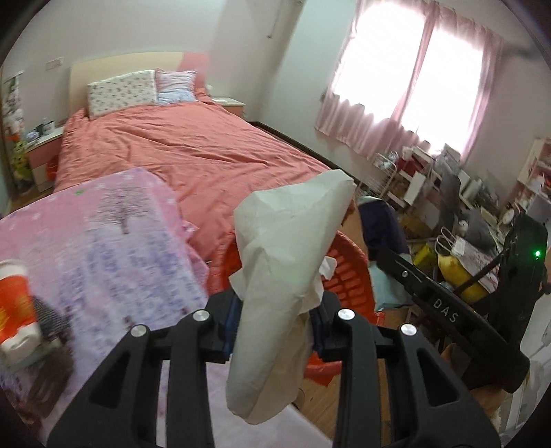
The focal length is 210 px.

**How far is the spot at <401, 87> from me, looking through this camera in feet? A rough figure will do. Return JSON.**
{"value_ft": 5}

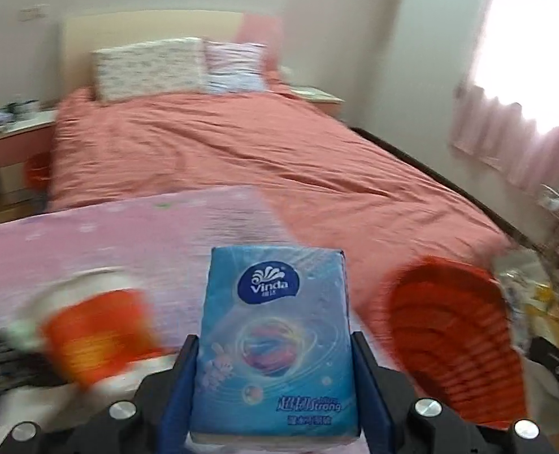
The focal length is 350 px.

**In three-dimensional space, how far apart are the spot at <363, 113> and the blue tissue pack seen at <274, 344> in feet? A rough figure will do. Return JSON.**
{"value_ft": 11}

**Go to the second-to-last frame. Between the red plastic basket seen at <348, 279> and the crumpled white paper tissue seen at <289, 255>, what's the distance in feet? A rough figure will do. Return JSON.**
{"value_ft": 1}

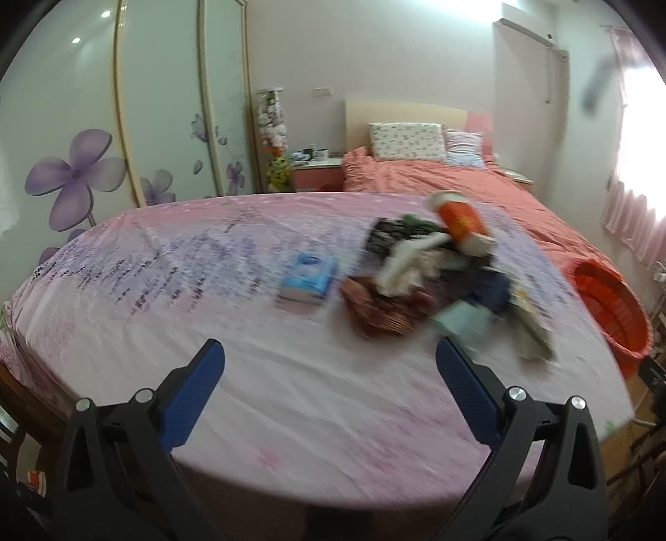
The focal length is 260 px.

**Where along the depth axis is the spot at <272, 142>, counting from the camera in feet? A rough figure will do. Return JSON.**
{"value_ft": 6}

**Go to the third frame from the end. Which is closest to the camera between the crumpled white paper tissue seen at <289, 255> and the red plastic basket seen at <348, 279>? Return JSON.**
{"value": "crumpled white paper tissue"}

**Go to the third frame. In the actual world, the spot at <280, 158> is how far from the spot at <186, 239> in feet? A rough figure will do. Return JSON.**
{"value_ft": 6}

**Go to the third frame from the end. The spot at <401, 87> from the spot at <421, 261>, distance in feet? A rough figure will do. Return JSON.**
{"value_ft": 6}

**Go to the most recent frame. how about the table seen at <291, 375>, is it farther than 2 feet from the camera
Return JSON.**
{"value": false}

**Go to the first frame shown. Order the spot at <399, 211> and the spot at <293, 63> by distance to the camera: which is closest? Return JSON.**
{"value": "spot at <399, 211>"}

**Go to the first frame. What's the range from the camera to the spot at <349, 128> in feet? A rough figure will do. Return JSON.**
{"value_ft": 7}

